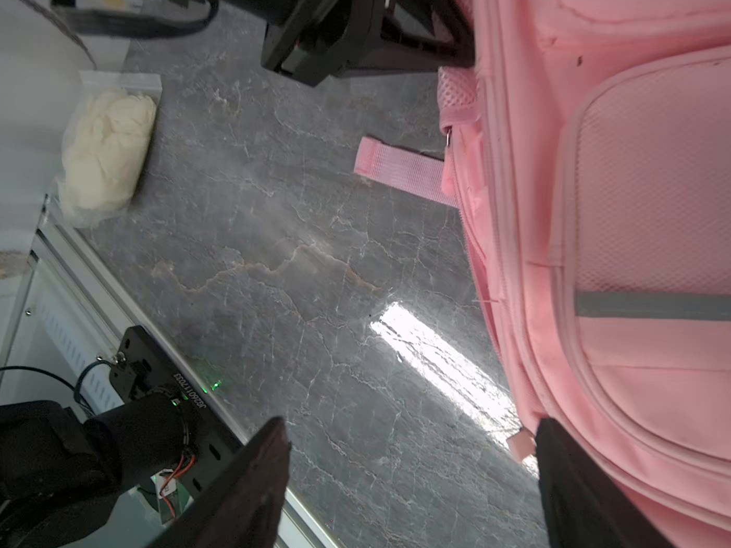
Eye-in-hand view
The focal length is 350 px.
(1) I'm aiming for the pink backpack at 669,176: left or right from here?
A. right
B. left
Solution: A
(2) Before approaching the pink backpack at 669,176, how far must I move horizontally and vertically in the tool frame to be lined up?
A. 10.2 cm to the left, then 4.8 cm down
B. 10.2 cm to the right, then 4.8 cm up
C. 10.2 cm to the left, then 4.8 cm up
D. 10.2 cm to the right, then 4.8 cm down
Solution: B
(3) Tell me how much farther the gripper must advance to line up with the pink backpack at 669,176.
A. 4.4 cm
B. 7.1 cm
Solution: B
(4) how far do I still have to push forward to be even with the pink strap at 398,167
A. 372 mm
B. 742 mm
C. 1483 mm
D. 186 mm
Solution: D
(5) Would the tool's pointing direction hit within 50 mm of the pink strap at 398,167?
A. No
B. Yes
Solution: B
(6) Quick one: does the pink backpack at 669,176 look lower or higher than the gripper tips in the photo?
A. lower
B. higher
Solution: B
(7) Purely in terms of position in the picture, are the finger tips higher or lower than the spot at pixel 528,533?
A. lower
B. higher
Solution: B
